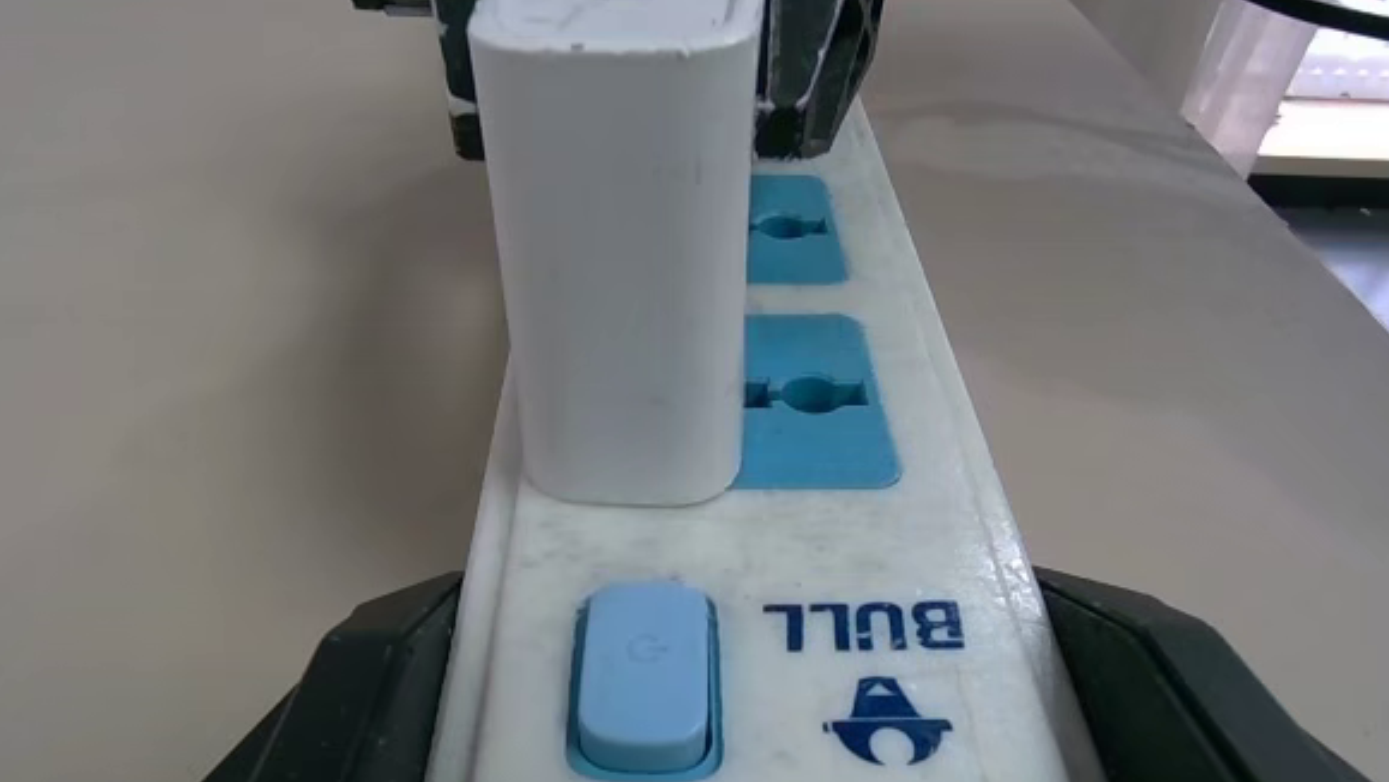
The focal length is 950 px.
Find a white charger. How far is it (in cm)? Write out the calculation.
Pixel: (612, 221)
Edges: (497, 230), (747, 230)
Size in pixels = 747 - 497 = 250 px
Real size ≈ 2.1 cm
Depth = focal length * real size / size in pixels = 950 * 2.1 / 250 = 8.0 cm
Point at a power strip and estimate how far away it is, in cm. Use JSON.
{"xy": [754, 744], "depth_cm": 7.9}
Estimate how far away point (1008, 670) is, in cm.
8.2
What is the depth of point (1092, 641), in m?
0.080
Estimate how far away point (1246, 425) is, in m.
0.159
